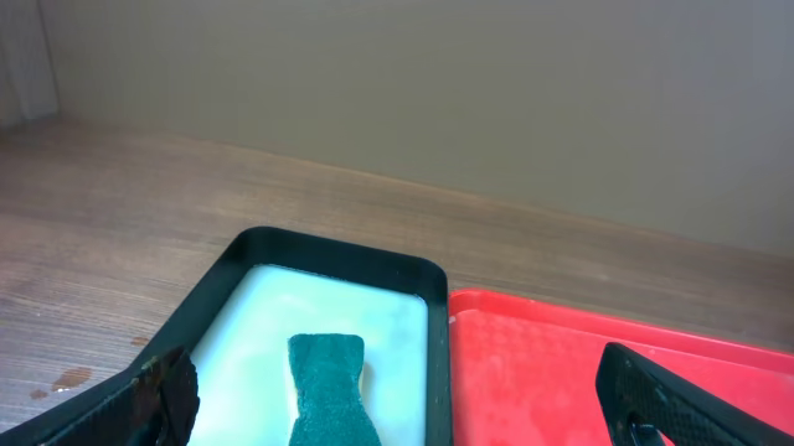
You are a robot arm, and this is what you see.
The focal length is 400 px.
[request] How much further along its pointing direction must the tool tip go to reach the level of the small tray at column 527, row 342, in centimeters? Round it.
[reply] 20 centimeters
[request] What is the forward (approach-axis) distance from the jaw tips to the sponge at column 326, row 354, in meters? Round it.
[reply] 0.13 meters
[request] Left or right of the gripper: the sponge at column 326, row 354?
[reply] left
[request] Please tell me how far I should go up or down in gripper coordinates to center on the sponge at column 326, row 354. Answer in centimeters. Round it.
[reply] down: 12 centimeters
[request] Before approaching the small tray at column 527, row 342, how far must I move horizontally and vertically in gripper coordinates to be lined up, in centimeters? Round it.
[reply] right: 12 centimeters, down: 18 centimeters
